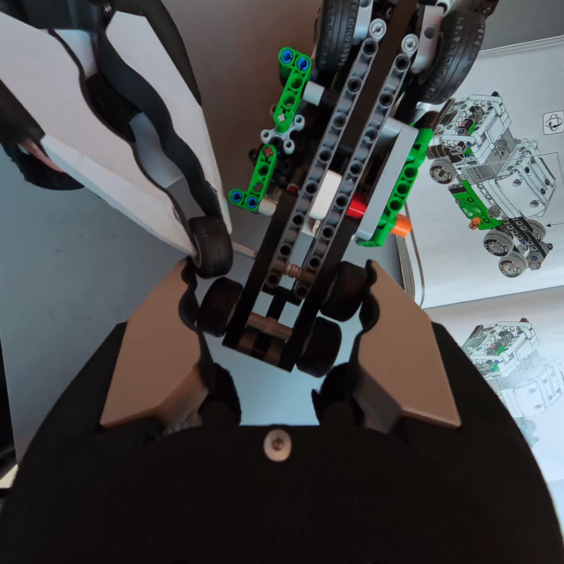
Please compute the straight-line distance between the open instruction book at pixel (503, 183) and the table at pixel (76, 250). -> 35.5 centimetres
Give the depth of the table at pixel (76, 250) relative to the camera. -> 20.1 centimetres
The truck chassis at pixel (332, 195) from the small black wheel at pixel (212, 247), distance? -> 6.2 centimetres
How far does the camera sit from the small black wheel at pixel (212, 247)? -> 10.7 centimetres
